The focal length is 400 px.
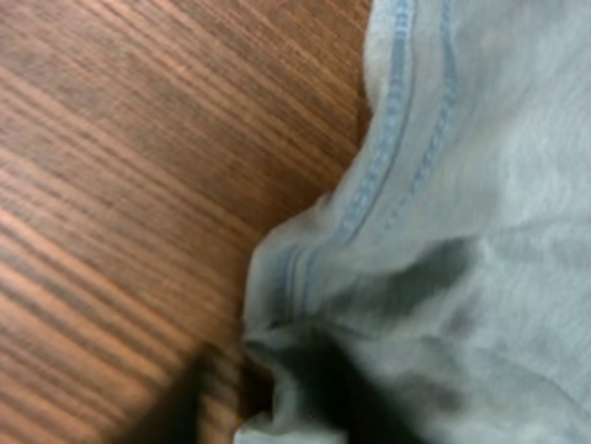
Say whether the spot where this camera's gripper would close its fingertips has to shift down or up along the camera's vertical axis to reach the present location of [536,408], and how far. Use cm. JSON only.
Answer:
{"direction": "down", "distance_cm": 1.9}

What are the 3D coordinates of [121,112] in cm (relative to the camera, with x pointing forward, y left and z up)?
(7.6, 3.4, 2.1)

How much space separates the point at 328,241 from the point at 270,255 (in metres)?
0.013

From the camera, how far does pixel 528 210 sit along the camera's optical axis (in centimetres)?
9.4

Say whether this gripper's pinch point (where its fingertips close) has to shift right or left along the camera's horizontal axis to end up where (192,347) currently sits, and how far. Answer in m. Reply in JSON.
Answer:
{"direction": "left", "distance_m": 0.019}

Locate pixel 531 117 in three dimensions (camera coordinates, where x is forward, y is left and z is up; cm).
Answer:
(8.8, -5.1, 2.2)

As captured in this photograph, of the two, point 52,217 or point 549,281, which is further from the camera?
point 549,281

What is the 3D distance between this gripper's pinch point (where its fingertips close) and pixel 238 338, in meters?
0.010

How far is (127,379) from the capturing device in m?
0.094

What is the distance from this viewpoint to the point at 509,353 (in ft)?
0.353

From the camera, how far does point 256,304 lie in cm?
9.1

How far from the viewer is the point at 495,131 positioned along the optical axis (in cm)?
8.8

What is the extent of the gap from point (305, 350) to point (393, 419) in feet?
0.119

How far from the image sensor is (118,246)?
0.084 m

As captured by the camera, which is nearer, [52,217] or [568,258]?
[52,217]

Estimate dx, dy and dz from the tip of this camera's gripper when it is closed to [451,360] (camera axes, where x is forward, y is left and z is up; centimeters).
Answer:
(0.9, -4.6, -0.2)

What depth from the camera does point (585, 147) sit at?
93mm

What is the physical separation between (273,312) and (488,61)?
2.77 inches

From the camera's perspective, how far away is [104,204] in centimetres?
8.1

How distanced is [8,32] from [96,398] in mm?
82

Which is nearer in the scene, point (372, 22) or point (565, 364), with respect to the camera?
point (372, 22)

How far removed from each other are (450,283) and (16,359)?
0.103 m

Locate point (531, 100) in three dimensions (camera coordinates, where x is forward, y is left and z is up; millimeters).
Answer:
(87, -50, 26)

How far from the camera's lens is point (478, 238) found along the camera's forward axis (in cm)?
9.4

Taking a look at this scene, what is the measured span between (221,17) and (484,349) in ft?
0.329
